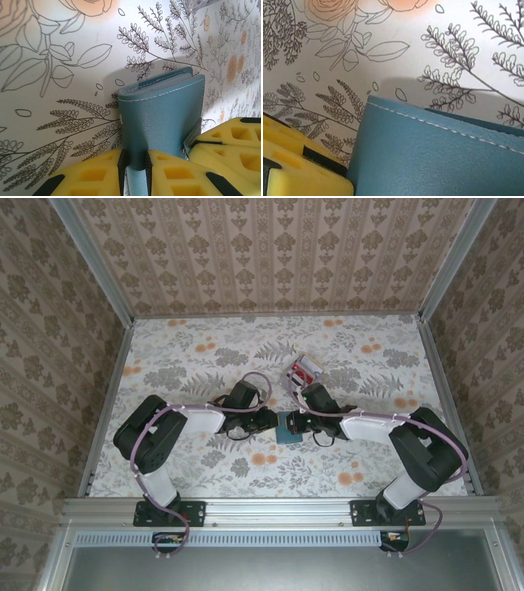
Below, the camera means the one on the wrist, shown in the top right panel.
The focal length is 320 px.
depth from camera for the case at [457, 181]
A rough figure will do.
9 cm
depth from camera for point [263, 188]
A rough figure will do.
8 cm
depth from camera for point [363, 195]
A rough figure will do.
11 cm
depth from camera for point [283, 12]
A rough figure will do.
17 cm
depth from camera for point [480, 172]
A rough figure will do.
9 cm
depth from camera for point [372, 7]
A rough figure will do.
15 cm
